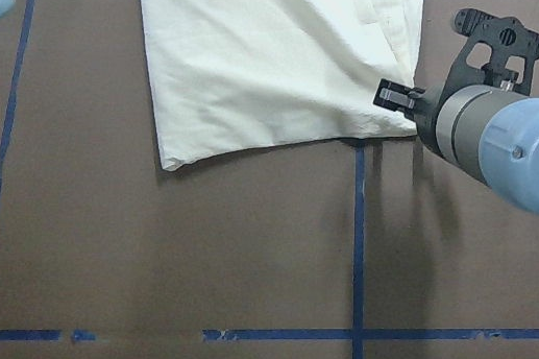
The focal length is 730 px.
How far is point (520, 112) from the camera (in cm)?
49.3
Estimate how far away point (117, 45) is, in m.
0.866
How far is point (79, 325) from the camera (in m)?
0.757
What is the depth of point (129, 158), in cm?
82.1
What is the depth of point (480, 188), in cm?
81.5
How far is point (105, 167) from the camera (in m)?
0.817
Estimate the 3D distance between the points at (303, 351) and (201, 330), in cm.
10.9
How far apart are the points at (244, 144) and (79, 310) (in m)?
0.240
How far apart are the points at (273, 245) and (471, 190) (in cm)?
22.6
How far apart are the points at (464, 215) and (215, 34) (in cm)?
35.3
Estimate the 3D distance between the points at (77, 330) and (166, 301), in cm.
9.3
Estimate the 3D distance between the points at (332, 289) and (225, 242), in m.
0.126
